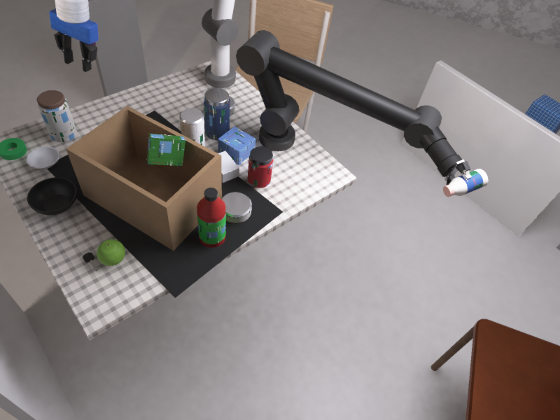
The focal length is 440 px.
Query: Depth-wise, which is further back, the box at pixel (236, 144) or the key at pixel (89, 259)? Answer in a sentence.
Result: That would be the box.
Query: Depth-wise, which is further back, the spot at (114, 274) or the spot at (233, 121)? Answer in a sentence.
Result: That would be the spot at (233, 121).
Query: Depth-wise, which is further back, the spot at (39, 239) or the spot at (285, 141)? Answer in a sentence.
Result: That would be the spot at (285, 141).
